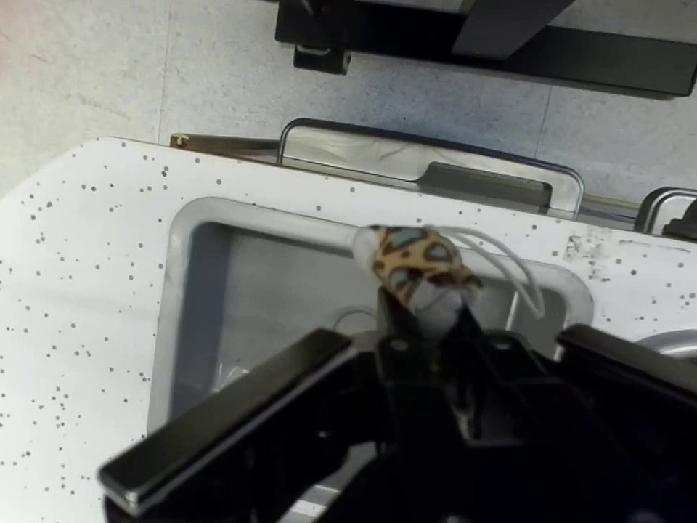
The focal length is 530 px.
Q1. Along the viewing direction, how far away is point <295, 322>? No need to be exact.
A1. It's roughly 41 centimetres from the lens.

Q2. What is the depth value of point <56, 53>? No need to be exact.
A2. 88 centimetres, roughly.

Q3. I'd like to know the distance between point <329, 237> and point <92, 123>. No need to be exact.
A3. Around 77 centimetres.

Q4. How far is point <329, 237> from me, looking through this camera? No need to be exact.
A4. About 31 centimetres.

Q5. What's the front-to-back distance from point <522, 168> to point <92, 123>, relative to the camera? No need to be exact.
A5. That's about 48 centimetres.

Q6. Find the real distance, not the image one, between point <522, 168> and point <244, 107>. No need to be exact.
A6. Around 57 centimetres.

Q7. How far is point <199, 59> from where the picture was taken? No need to be exact.
A7. The camera is 86 centimetres from point <199, 59>.

